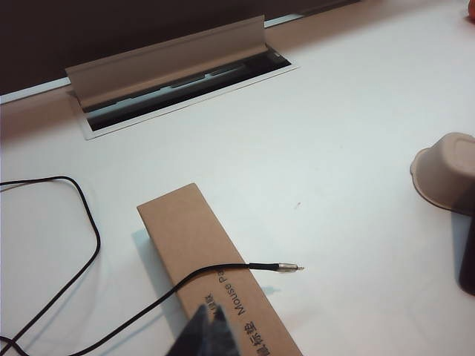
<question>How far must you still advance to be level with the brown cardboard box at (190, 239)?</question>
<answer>191 mm</answer>
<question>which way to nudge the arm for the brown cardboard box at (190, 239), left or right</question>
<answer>left</answer>
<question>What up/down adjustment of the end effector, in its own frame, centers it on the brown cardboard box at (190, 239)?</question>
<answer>129 mm down</answer>
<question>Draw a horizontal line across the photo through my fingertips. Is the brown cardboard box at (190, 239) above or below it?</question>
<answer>above</answer>
